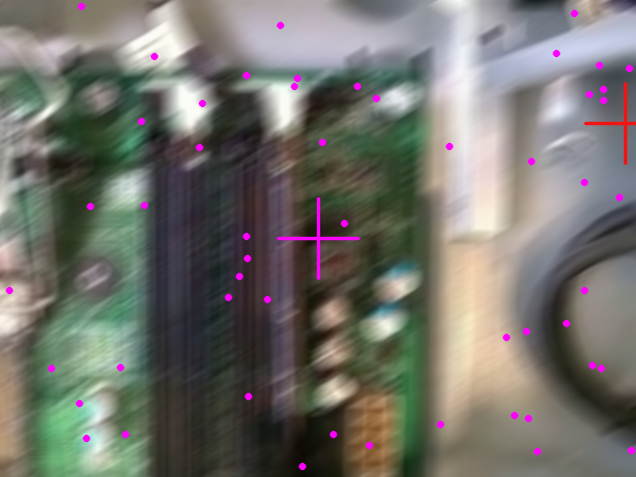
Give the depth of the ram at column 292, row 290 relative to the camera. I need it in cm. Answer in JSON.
{"estimate_cm": 17.4}
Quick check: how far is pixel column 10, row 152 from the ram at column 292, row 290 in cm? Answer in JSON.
{"estimate_cm": 7.2}
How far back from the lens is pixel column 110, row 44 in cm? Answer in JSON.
{"estimate_cm": 18.4}
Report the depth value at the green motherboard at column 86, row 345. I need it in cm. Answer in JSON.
{"estimate_cm": 18.3}
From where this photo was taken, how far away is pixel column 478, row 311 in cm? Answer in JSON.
{"estimate_cm": 20.7}
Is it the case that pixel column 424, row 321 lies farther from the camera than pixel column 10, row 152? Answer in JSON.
{"estimate": true}
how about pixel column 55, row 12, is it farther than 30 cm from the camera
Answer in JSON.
{"estimate": false}
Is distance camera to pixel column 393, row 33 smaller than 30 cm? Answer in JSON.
{"estimate": true}
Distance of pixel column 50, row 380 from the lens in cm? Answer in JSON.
{"estimate_cm": 18.3}
